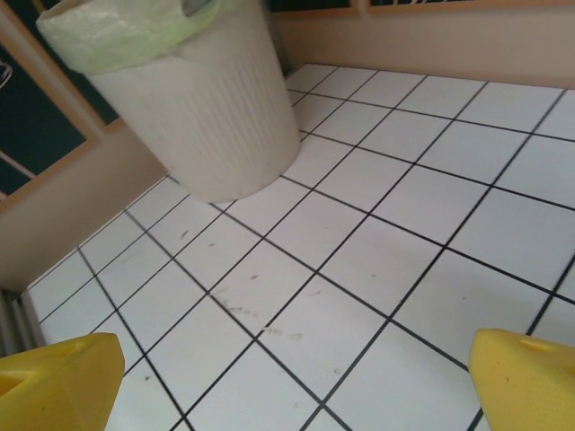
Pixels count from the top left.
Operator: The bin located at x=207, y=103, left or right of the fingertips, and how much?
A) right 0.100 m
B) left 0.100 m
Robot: B
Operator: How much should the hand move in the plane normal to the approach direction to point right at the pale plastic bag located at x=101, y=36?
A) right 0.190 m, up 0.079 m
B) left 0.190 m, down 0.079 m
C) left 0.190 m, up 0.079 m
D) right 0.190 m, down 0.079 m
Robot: C
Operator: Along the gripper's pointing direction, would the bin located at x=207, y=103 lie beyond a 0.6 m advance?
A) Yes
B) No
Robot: B
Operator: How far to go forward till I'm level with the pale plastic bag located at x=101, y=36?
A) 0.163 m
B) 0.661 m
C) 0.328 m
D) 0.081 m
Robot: C
